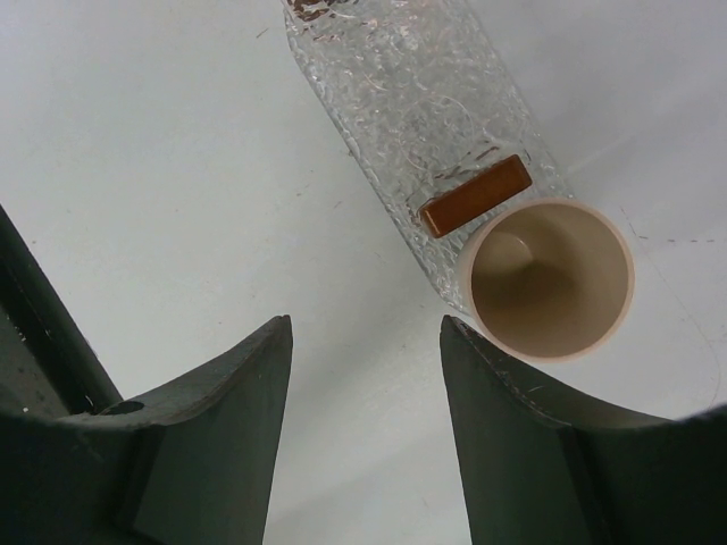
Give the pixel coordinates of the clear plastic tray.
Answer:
(399, 81)

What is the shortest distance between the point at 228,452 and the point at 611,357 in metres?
0.308

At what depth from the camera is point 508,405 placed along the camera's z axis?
0.079m

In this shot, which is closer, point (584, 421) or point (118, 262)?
point (584, 421)

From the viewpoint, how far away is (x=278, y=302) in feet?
1.074

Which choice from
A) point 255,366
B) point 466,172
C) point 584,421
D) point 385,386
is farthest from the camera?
point 385,386

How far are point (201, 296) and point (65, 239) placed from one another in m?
0.114

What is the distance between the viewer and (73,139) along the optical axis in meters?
0.325

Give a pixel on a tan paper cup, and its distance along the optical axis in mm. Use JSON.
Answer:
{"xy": [551, 283], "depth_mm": 278}

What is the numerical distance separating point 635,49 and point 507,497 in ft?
1.076

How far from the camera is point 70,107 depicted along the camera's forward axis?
0.323 meters

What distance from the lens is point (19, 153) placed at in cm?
32.8

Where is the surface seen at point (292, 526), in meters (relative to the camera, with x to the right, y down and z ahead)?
(-0.059, 0.196, 0.344)

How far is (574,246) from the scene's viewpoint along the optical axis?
24.6cm

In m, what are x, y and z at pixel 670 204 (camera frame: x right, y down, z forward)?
(0.209, -0.049, 0.304)

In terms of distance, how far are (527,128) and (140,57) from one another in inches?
11.00

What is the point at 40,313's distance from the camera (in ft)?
1.119

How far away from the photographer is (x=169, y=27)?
0.313 metres
